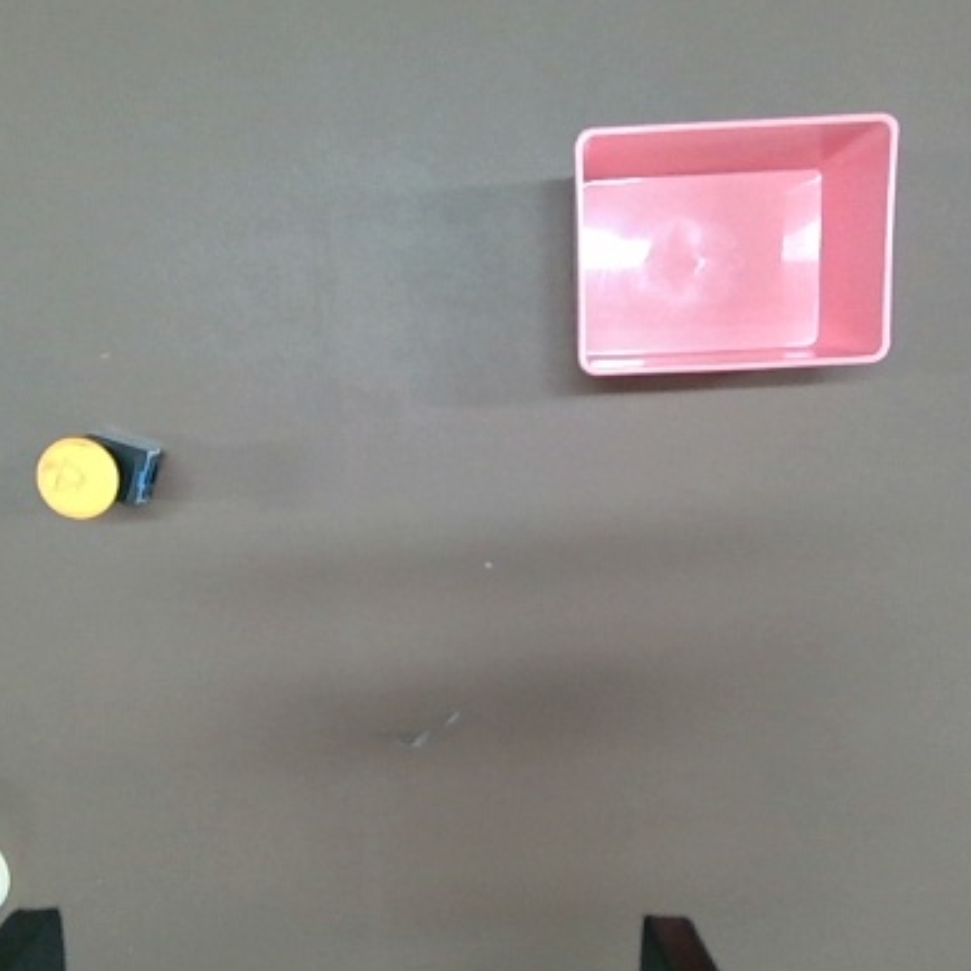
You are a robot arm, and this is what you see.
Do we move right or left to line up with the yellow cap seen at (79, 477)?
left
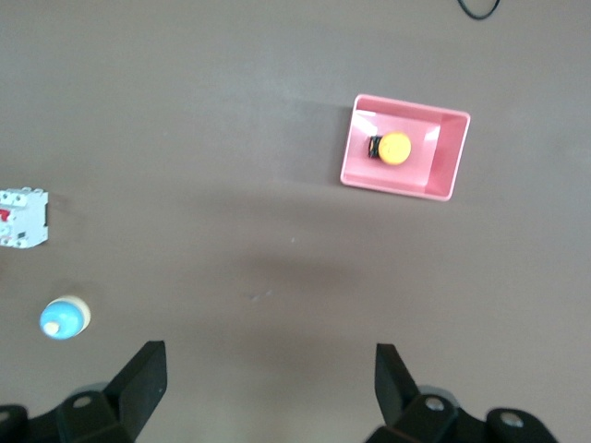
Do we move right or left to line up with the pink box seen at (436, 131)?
right
